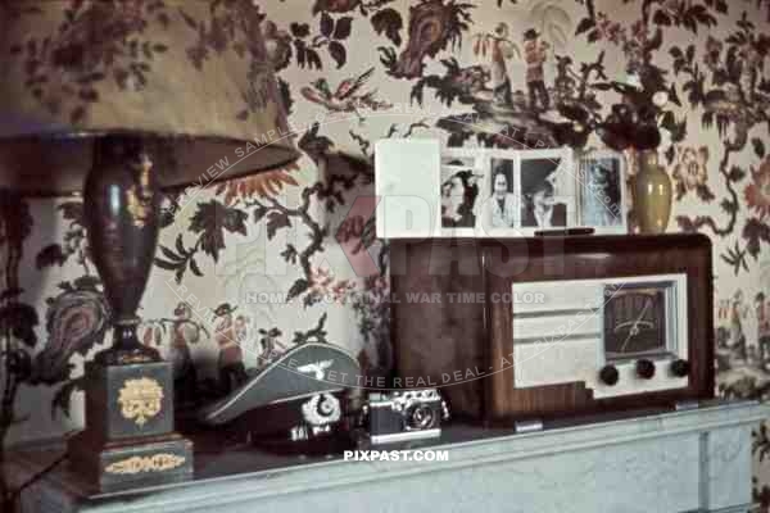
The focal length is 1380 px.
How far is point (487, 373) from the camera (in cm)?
217.1
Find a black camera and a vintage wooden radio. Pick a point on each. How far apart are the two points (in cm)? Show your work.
Black camera: at (404, 416), depth ≈ 209.9 cm
Vintage wooden radio: at (556, 322), depth ≈ 222.3 cm
Gap across the image ≈ 28.2 cm
Depth gap = 222.3 - 209.9 = 12.4 cm
Total distance = √(gap across the image² + depth gap²) = √(28.2² + 12.4²) = 30.8 cm
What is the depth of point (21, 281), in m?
2.17
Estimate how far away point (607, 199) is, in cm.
258.2
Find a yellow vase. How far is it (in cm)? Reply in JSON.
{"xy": [652, 194], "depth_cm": 250.6}
